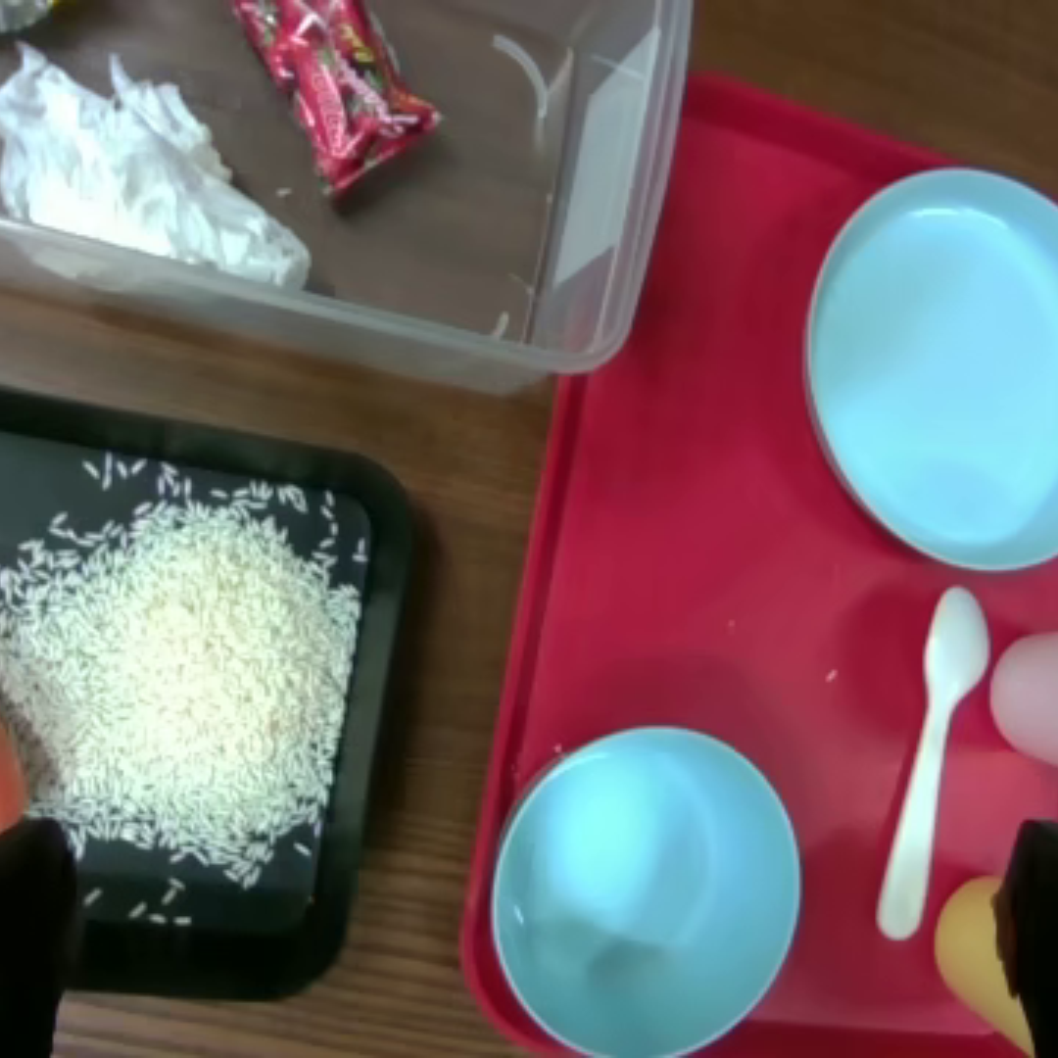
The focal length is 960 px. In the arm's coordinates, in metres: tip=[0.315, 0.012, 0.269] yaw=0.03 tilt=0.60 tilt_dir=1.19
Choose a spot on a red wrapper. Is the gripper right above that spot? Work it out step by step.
Red wrapper: pixel (321, 45)
Spot straight below the gripper: (353, 685)
Offset right in the image ~ -0.020 m
Offset up in the image ~ 0.236 m
Image right, in the arm's axes = (cos(yaw), sin(yaw)) = (cos(0.03), sin(0.03)) = (1.000, 0.030)
Image up, in the arm's axes = (-sin(yaw), cos(yaw)) = (-0.030, 1.000)
Move = offset right * image right + offset up * image up = -0.020 * (1.000, 0.030) + 0.236 * (-0.030, 1.000) = (-0.027, 0.235) m
New position = tip + move = (0.315, 0.012) + (-0.027, 0.235) = (0.288, 0.247) m
Distance to move = sqrt((-0.027)**2 + 0.235**2) = 0.237 m
Lined up (within 0.02 m)? 0.237 >= 0.02, so no
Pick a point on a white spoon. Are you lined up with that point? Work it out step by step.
White spoon: pixel (962, 636)
Spot straight below the gripper: (353, 685)
Offset right in the image ~ 0.274 m
Offset up in the image ~ 0.020 m
Image right, in the arm's axes = (cos(yaw), sin(yaw)) = (cos(0.03), sin(0.03)) = (1.000, 0.030)
Image up, in the arm's axes = (-sin(yaw), cos(yaw)) = (-0.030, 1.000)
Move = offset right * image right + offset up * image up = 0.274 * (1.000, 0.030) + 0.020 * (-0.030, 1.000) = (0.273, 0.028) m
New position = tip + move = (0.315, 0.012) + (0.273, 0.028) = (0.588, 0.040) m
Distance to move = sqrt(0.273**2 + 0.028**2) = 0.274 m
Lined up (within 0.02 m)? 0.274 >= 0.02, so no
